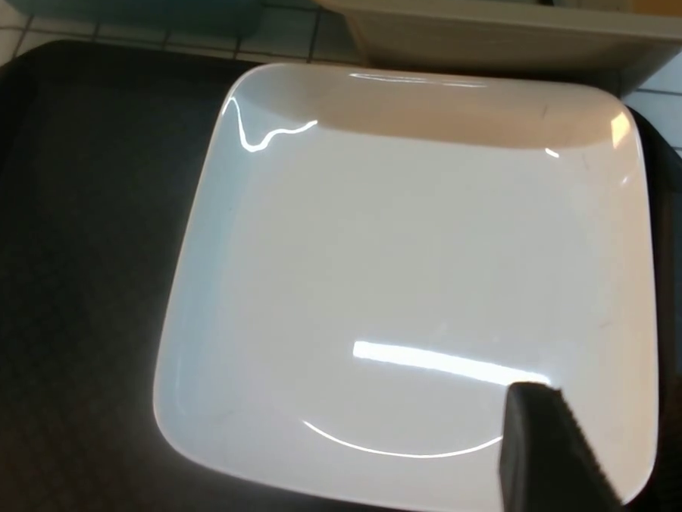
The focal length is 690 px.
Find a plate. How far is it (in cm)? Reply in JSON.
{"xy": [416, 268], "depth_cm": 37.1}
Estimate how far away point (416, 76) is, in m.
0.396
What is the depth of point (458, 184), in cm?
39.2
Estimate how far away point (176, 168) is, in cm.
40.1
